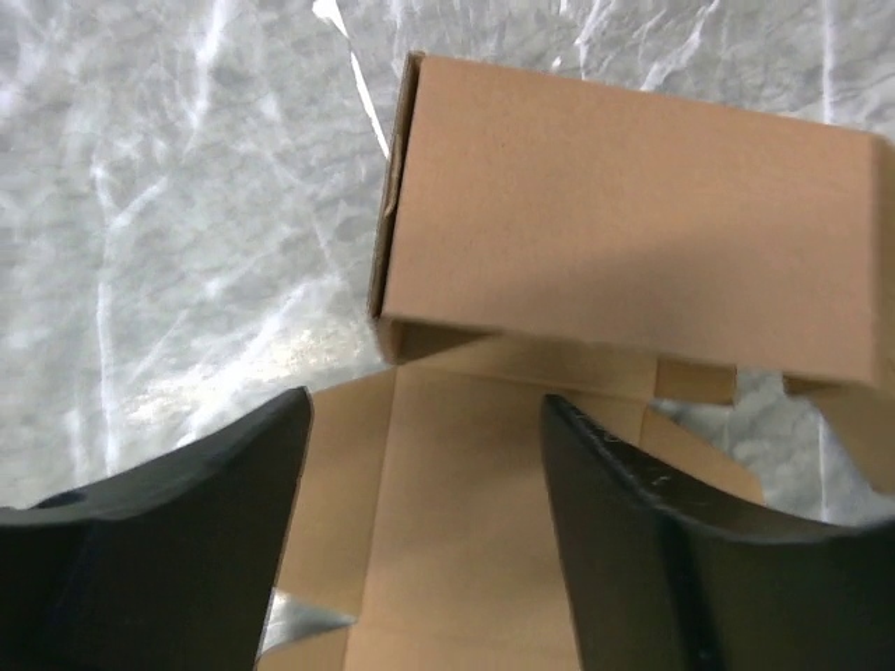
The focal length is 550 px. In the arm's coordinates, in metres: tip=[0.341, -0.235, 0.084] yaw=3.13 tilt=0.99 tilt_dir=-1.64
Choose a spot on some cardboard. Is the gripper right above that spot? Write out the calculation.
Cardboard: at (421, 537)
Going straight down, the gripper lands at: (417, 402)
Offset right in the picture: about 0.003 m
Offset up in the picture: about -0.052 m
Picture right, in the arm's axes = (cos(yaw), sin(yaw)) = (cos(3.13), sin(3.13)) = (-1.000, 0.012)
Picture up, in the arm's axes = (-sin(yaw), cos(yaw)) = (-0.012, -1.000)
Move = offset right * picture right + offset up * picture up = 0.003 * (-1.000, 0.012) + (-0.052) * (-0.012, -1.000) = (-0.002, 0.052) m
Target = tip + move = (0.341, -0.235) + (-0.002, 0.052) = (0.339, -0.183) m
Distance to move = sqrt((-0.002)^2 + 0.052^2) = 0.052 m
Lined up (within 0.02 m)? 0.052 >= 0.02, so no
